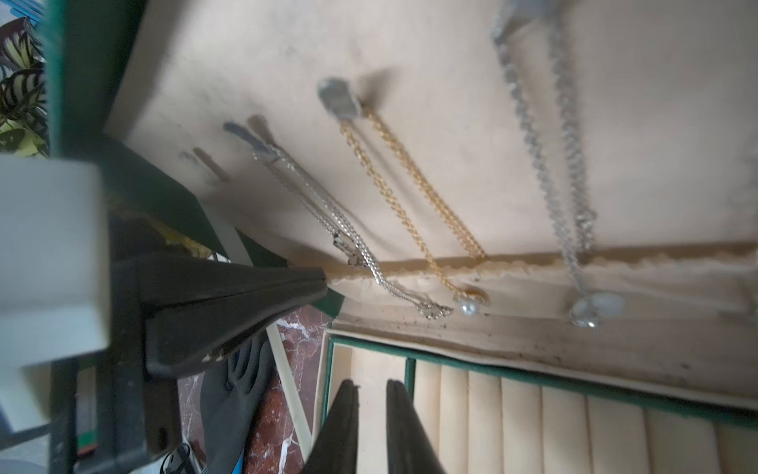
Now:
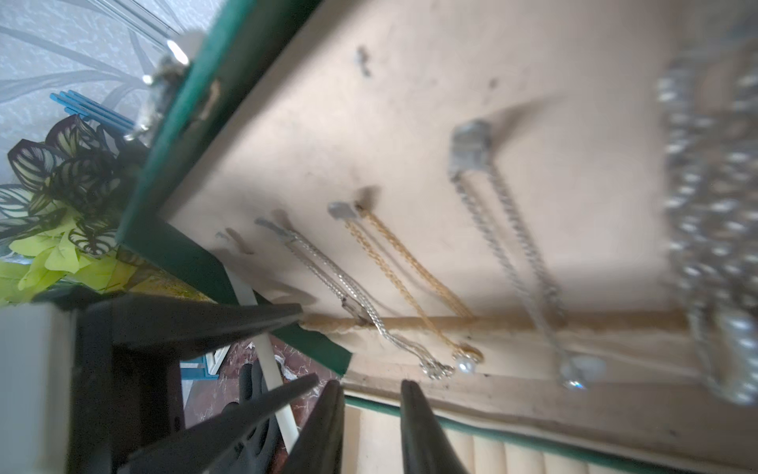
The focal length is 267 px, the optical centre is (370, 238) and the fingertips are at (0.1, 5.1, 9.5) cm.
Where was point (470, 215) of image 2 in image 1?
[512, 105]
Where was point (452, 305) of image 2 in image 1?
[463, 241]
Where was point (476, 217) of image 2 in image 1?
[520, 108]
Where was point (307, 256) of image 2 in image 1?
[293, 181]
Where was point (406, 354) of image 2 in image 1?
[402, 300]
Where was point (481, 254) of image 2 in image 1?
[512, 168]
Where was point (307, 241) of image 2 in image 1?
[292, 160]
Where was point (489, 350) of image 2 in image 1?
[496, 291]
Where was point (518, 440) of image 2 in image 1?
[516, 374]
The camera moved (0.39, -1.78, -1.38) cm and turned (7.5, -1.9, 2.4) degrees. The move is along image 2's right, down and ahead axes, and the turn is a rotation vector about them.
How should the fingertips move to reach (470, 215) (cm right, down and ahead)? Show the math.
Same point in image 1: (512, 105)
Lens distortion: small
With the camera's turn undone = (512, 105) rotated by (-7.5, 1.9, -2.4) degrees = (510, 139)
Shift in y = 139 - 215 = -76 px
Pixels from centre = 139 - 238 = -99 px
Depth = (focal length · move down - pixels from centre · move ahead) / shift = (267 · (-1.78) - (-99) · (-1.38)) / (-76) = (-475.26 - 136.62) / (-76) = -611.88 / (-76) = 8.1 cm
Right of the camera = (x - centre x) · depth / focal length = (470 - 370) · 8.1 / 267 = 3.0 cm
Down from the camera = (y - centre y) · depth / focal length = (215 - 238) · 8.1 / 267 = -0.7 cm
Offset = (right, down, depth) - fingertips = (3.0, -0.7, 8.1) - (0.1, 5.1, 9.5) = (2.9, -5.8, -1.4) cm
Would the fingertips close on that exact spot? no
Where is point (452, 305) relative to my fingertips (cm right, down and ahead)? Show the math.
Same point in image 1: (463, 241)
Lens distortion: small, but non-square pixels can throw off triangulation
Depth ≈ 11.8 cm
Right of the camera ≈ 3.6 cm
Down from the camera ≈ 2.7 cm
Offset = (right, down, depth) - fingertips = (3.6, 2.7, 11.8) - (0.1, 5.1, 9.5) = (3.5, -2.4, 2.3) cm
Would the fingertips close on that exact spot? no
